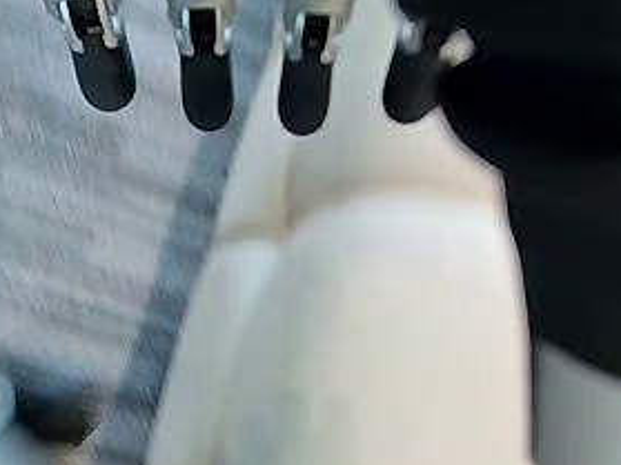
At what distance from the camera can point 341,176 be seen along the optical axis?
39.6 cm

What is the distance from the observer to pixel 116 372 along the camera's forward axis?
64.5cm

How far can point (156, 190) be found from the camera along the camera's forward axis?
26.62 inches

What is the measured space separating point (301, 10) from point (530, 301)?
108 millimetres

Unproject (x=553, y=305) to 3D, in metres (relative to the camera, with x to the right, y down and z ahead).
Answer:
(0.023, 0.007, 0.067)

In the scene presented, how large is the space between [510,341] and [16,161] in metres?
0.504

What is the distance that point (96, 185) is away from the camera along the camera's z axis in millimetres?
657

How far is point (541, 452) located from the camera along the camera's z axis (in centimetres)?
7.4

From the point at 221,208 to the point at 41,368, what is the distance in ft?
0.702

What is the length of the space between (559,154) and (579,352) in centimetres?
2.1

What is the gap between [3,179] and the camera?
632 mm

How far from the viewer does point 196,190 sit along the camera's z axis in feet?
2.260

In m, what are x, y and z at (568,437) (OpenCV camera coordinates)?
(0.026, 0.021, 0.071)

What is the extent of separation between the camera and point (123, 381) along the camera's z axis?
64.5cm

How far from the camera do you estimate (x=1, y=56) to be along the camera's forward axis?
2.103ft

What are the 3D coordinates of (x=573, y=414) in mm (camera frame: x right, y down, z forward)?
(26, 18, 70)
